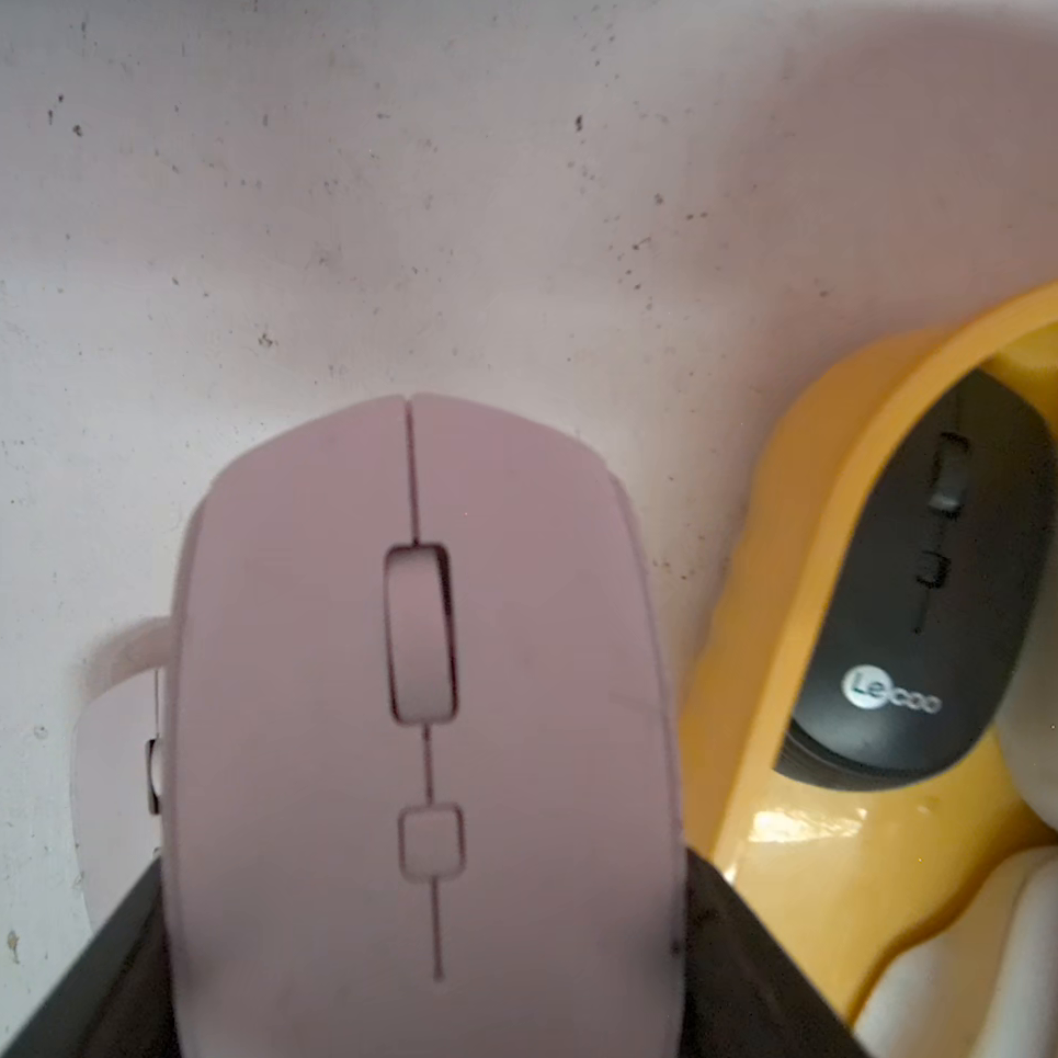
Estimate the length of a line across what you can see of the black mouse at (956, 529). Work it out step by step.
Real size: about 8.9 cm
Opposite edges: (870, 789), (1005, 386)
Size in pixels = sqrt((1005 - 870)^2 + (789 - 386)^2) = 425 px
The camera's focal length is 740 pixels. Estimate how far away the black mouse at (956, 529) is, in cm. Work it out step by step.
Depth = focal length * real size / size in pixels = 740 * 8.9 / 425 = 15.5 cm
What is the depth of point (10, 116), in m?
0.181
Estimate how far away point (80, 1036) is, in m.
0.066
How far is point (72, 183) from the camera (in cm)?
18.3
